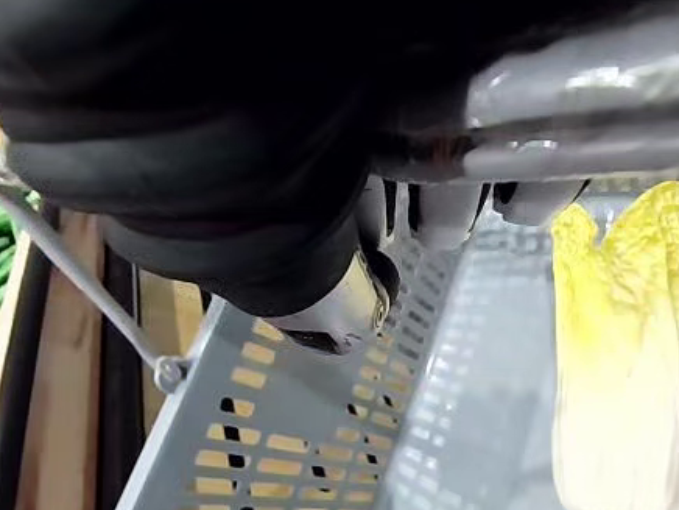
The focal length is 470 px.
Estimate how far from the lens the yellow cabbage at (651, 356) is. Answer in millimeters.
It's 225 mm away.
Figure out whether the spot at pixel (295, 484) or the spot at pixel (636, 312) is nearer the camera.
The spot at pixel (636, 312) sits closer.
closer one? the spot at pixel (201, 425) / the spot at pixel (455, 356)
Pretty sure it's the spot at pixel (201, 425).
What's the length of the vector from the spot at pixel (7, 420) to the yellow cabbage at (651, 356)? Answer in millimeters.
I get 406 mm.
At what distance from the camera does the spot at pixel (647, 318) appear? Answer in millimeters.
About 230 mm.
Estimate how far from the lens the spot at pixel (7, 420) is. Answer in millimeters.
Estimated at 330 mm.
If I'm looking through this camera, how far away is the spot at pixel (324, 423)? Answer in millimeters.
About 301 mm from the camera.
